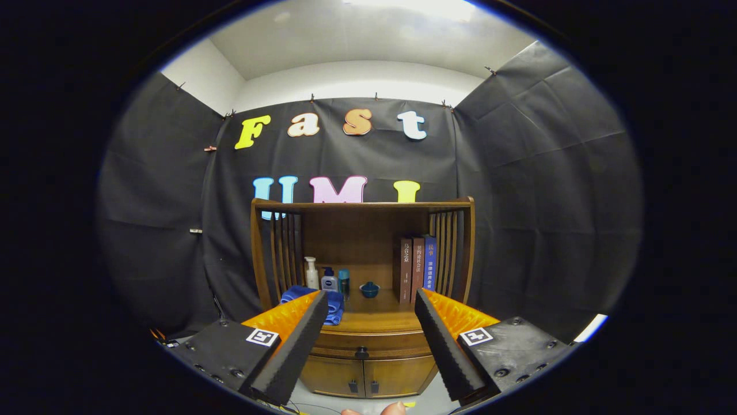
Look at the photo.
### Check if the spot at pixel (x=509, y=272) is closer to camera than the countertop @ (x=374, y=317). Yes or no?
No

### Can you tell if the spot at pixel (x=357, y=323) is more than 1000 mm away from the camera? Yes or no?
No

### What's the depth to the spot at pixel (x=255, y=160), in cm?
Around 107.9 cm

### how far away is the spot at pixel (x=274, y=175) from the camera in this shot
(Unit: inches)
Around 42.7 in

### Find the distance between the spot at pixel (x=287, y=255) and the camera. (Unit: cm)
Around 59.0 cm

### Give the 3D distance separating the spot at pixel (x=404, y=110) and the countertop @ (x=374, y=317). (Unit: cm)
Around 145.9 cm

